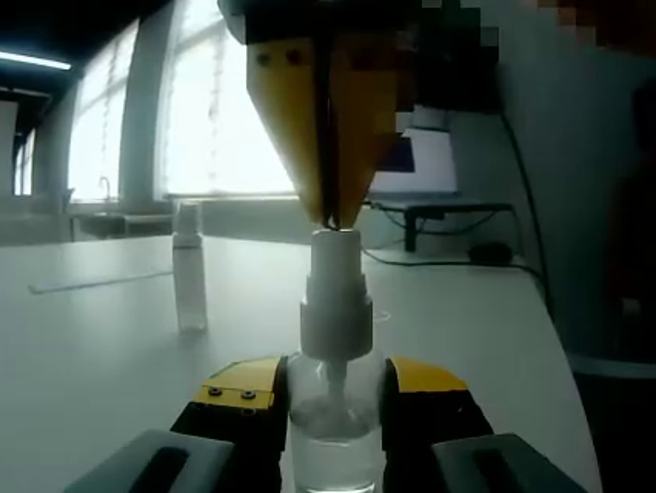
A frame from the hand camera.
Prompt: Which is farther from the spot the photo was taken from, pixel (116, 102) or pixel (485, 120)?
[a] pixel (116, 102) [b] pixel (485, 120)
Response: a

Prompt: Give me the range from the camera to pixel (176, 404).
[a] 32.2 cm [b] 17.3 cm
Response: b

Prompt: Give the depth of pixel (231, 197) relative to the camera.
[a] 166.2 cm [b] 78.7 cm
Response: a

